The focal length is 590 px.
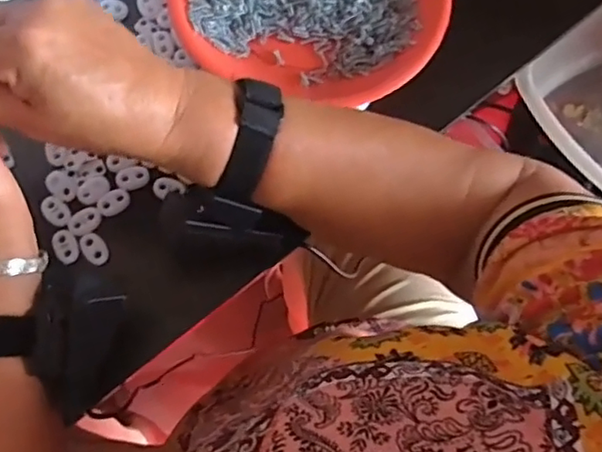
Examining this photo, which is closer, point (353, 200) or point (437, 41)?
point (353, 200)

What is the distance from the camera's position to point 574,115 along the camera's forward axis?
699 mm

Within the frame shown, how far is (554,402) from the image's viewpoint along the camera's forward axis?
0.769 feet

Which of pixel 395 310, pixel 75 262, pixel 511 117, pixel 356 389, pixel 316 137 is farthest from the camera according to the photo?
pixel 511 117

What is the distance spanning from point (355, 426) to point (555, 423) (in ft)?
0.233

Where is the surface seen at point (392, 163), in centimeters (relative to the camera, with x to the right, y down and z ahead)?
(4.8, -3.5, 33.3)

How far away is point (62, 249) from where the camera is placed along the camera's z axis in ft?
1.196

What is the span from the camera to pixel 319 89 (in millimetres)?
415

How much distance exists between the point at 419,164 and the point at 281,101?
8.3 cm

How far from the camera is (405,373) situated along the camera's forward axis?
259 mm

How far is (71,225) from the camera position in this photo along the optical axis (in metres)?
0.370

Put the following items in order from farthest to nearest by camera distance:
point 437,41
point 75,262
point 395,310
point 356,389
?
point 395,310 → point 437,41 → point 75,262 → point 356,389

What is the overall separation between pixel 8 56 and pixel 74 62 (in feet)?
0.102

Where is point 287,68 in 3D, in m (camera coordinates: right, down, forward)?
(-0.012, -0.114, 0.423)

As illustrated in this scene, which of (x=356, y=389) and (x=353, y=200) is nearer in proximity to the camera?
(x=356, y=389)

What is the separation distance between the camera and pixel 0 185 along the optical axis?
27.5 cm

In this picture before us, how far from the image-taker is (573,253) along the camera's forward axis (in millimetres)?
282

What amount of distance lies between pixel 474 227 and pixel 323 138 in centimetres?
9.7

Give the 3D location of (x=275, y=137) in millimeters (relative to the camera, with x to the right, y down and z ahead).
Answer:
(-15, -48, 319)

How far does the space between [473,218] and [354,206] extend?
2.52 inches

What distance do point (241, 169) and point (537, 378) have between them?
0.558ft

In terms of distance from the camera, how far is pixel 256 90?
32.4 cm
